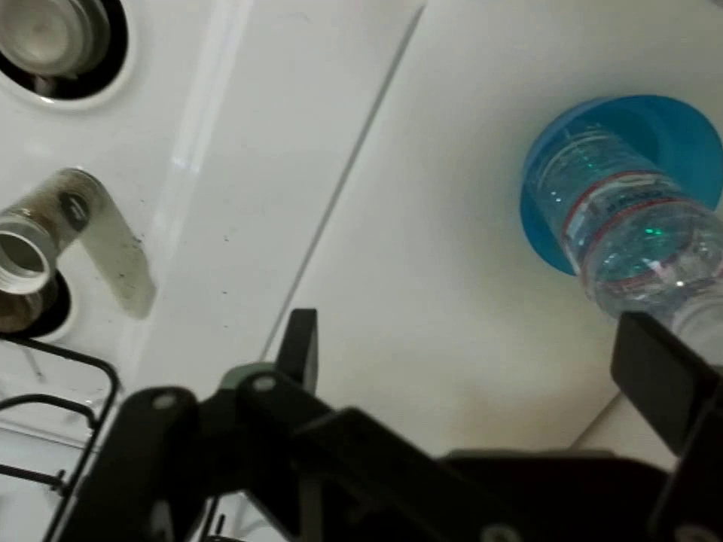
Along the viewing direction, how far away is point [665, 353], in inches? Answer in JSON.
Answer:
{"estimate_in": 5.2}
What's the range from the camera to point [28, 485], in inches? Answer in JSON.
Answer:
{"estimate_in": 19.0}
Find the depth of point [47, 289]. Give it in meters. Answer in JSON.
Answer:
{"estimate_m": 0.462}
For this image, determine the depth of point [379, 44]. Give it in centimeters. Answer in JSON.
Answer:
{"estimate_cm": 34.5}
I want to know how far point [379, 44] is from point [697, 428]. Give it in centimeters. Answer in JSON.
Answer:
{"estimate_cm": 30.5}
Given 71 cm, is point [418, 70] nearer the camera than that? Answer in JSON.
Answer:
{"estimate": true}
